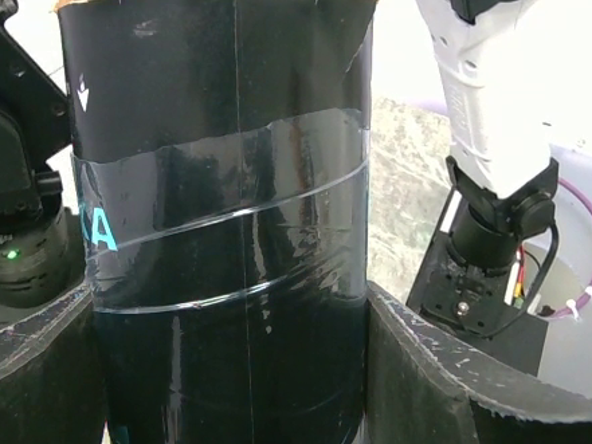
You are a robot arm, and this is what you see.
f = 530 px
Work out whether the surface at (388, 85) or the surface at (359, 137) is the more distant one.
the surface at (388, 85)
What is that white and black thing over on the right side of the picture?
Part of a robot arm
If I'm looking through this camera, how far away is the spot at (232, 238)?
9.3 cm
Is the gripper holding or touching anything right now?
Yes, its jaws are around a shiny black object wrapped in clear tape.
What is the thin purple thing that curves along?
A cable
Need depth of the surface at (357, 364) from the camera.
12.0 cm
